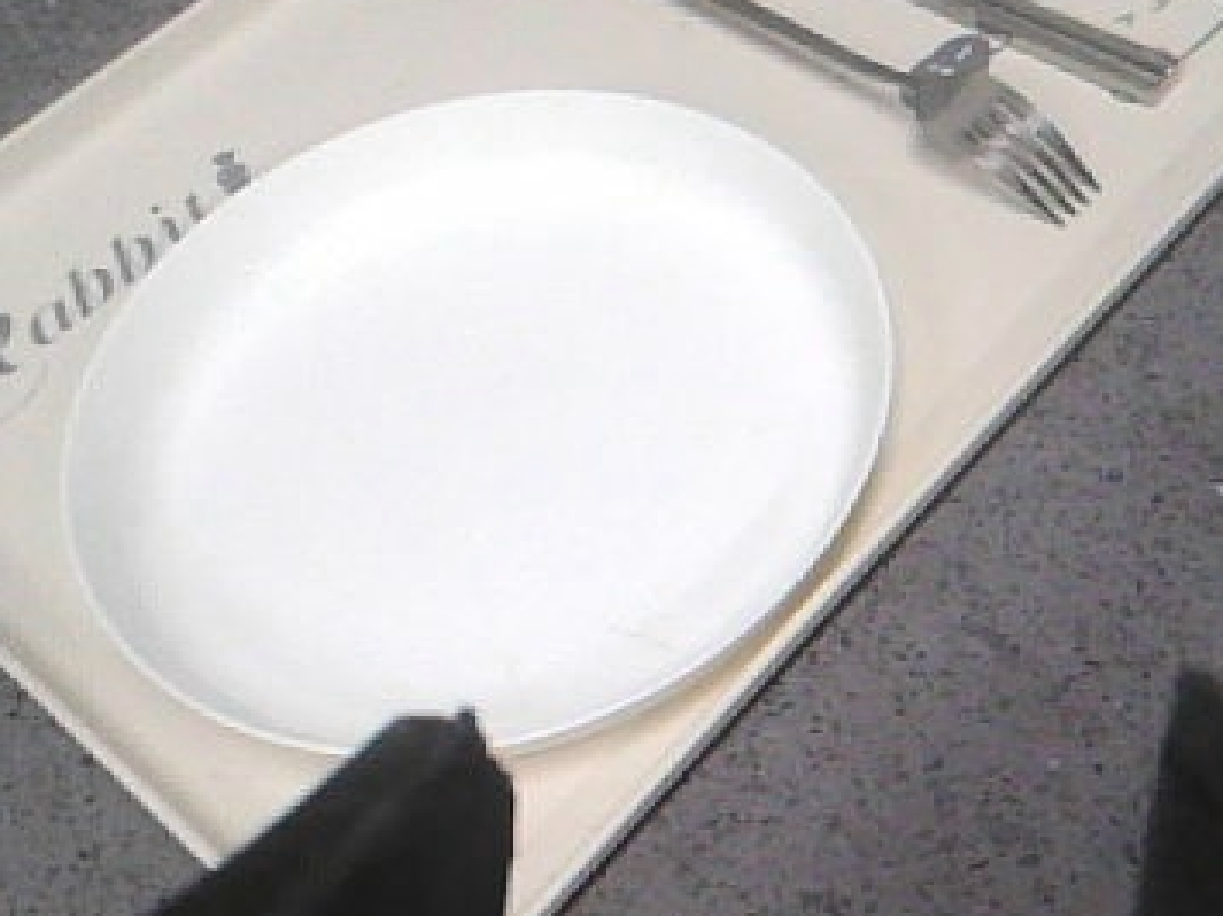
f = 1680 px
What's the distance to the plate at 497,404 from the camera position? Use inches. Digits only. 15
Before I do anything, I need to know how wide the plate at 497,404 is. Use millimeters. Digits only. 181
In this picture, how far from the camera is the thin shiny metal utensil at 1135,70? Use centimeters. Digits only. 44
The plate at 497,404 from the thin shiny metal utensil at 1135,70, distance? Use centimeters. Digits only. 19
